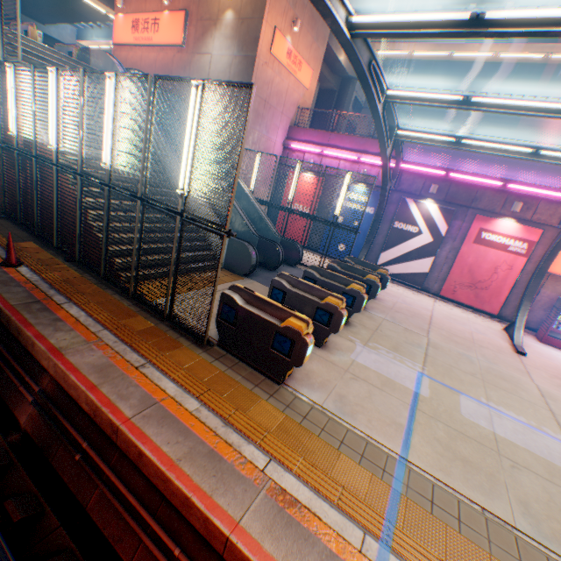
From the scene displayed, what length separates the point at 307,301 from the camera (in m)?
7.07

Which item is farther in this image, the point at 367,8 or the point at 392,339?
the point at 367,8

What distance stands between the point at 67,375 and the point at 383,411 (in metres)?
5.55

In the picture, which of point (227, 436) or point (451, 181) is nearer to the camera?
point (227, 436)

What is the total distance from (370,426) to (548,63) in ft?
77.1

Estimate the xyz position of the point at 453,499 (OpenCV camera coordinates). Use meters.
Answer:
(2.50, 3.16, 4.05)

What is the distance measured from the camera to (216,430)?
413 cm

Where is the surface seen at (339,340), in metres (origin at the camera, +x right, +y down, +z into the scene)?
(1.63, 1.66, 7.74)

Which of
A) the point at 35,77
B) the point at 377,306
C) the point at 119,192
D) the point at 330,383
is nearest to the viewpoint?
the point at 330,383

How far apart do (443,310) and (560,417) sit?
6.75m

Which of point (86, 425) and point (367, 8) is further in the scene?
point (367, 8)

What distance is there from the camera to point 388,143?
10930mm

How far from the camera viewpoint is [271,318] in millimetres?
5391

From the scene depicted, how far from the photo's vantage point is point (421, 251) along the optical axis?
1498cm

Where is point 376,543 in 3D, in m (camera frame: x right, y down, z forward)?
(1.11, 3.06, 3.26)

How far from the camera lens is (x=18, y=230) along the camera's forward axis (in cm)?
938

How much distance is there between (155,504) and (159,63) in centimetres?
2158

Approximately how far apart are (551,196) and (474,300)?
5.31 m

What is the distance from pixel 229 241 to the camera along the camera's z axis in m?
10.6

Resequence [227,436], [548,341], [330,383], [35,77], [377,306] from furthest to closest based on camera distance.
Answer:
[548,341] > [377,306] > [35,77] > [330,383] > [227,436]

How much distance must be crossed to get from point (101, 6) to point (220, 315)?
1111 inches

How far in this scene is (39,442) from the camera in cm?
454

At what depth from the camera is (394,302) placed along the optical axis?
12453 millimetres
